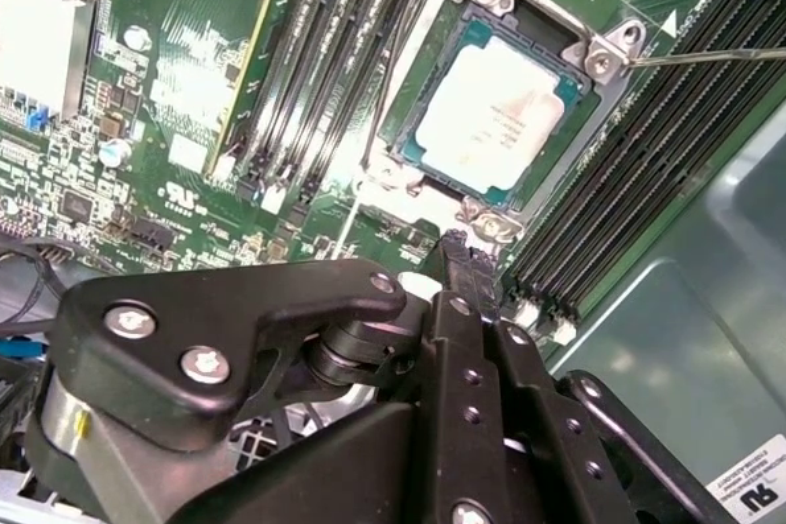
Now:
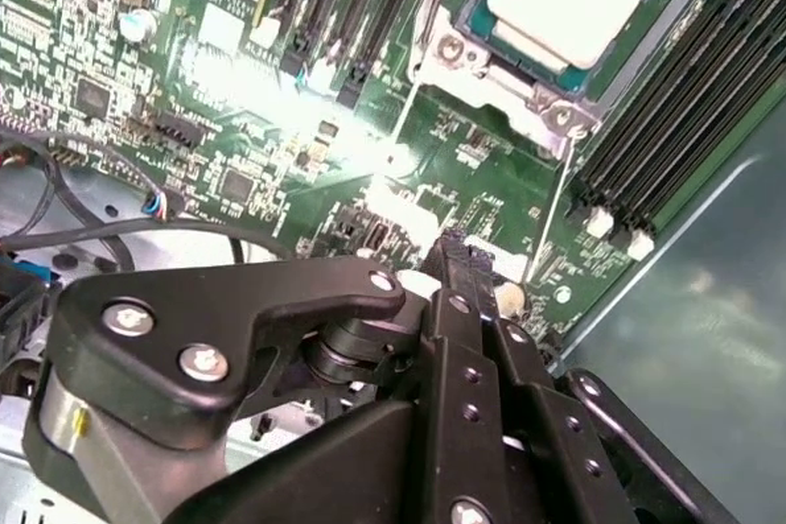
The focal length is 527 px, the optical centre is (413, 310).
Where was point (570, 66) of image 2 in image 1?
[492, 187]
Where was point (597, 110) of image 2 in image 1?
[522, 218]
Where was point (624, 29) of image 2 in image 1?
[539, 155]
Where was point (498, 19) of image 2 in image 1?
[426, 150]
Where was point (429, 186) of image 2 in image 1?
hidden
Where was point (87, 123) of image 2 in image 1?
[73, 226]
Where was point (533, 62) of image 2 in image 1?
[460, 184]
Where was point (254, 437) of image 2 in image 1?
hidden
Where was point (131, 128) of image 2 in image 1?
[111, 231]
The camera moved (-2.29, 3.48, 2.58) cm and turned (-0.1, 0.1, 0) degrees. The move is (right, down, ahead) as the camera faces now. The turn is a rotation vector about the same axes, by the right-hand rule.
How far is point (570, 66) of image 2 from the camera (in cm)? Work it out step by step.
Match in image 1: (492, 187)
Lens distortion: small
With the camera's turn undone = (492, 187) rotated by (0.1, -0.1, 0) degrees = (491, 186)
Shift in y = 186 - 66 = 120 px
Pixels from centre = 186 - 310 = -124 px
Depth = (focal length * move down - pixels from centre * move ahead) / shift = (527 * 3.48 - (-124) * 2.58) / 120 = (1833.96 - (-319.92)) / 120 = 2153.88 / 120 = 17.9 cm
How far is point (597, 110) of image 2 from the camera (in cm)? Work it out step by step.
Match in image 1: (522, 218)
Lens distortion: small
With the camera's turn undone = (522, 218) rotated by (0.1, -0.1, 0) degrees = (521, 217)
Shift in y = 217 - 110 = 107 px
Pixels from centre = 217 - 310 = -93 px
Depth = (focal length * move down - pixels from centre * move ahead) / shift = (527 * 3.48 - (-93) * 2.58) / 107 = (1833.96 - (-239.94)) / 107 = 2073.9 / 107 = 19.4 cm
